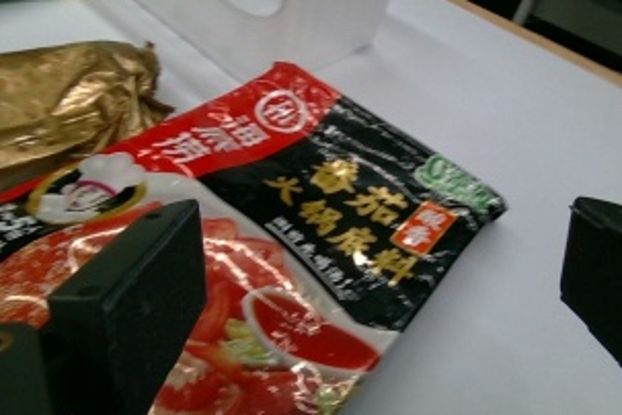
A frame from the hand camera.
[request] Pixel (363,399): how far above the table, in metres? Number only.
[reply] 0.000
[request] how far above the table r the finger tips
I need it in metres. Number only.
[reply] 0.092
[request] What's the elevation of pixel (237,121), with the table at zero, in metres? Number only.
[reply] 0.026
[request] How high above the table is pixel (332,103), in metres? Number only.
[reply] 0.031
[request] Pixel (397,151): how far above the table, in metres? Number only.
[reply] 0.030
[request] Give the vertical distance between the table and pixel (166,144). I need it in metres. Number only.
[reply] 0.037
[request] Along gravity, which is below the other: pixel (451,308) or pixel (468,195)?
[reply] pixel (451,308)
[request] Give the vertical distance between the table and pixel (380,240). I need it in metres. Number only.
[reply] 0.024
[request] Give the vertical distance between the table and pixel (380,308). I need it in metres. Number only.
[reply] 0.027
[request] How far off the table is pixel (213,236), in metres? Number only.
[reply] 0.036
